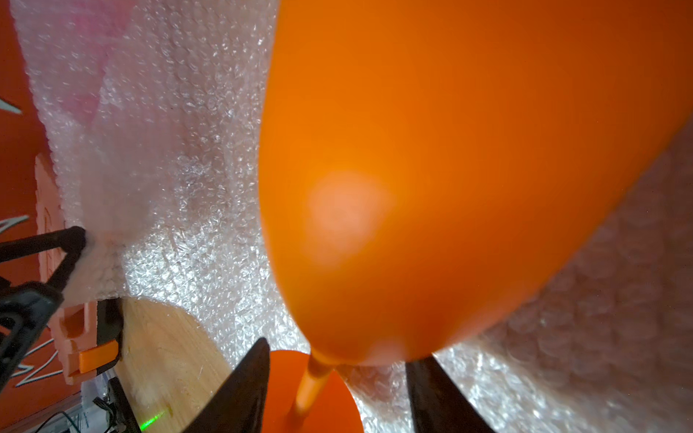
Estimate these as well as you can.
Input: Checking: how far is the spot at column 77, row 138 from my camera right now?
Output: It's about 190 mm away.
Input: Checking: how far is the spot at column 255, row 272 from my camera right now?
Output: It's about 175 mm away.
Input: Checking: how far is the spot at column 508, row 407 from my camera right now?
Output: It's about 99 mm away.
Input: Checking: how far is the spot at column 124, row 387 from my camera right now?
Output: It's about 393 mm away.
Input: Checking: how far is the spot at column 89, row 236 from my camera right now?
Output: It's about 188 mm away.
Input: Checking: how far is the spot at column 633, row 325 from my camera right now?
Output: It's about 79 mm away.
